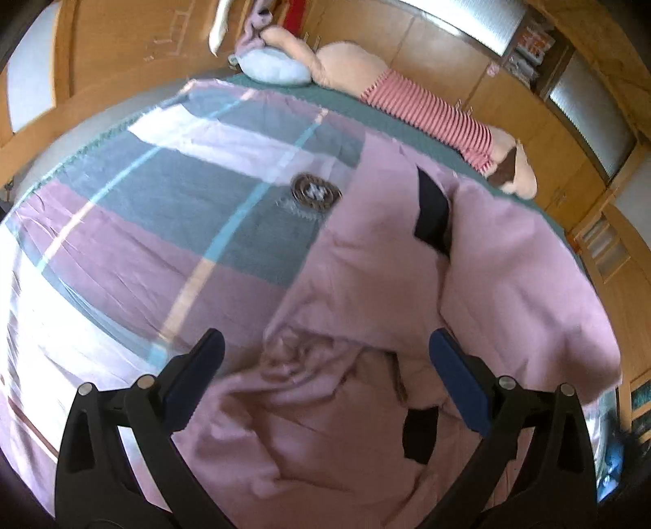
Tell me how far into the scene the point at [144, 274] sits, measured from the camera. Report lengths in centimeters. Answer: 20.1 cm
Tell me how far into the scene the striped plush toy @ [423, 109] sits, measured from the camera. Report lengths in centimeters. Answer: 74.0 cm
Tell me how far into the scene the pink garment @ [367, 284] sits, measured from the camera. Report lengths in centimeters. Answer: 20.7 cm
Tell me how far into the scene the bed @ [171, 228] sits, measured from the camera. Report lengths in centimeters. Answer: 24.2 cm
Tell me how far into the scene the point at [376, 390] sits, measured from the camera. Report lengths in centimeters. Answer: 17.9 cm
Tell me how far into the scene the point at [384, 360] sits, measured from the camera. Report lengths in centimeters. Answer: 20.1 cm
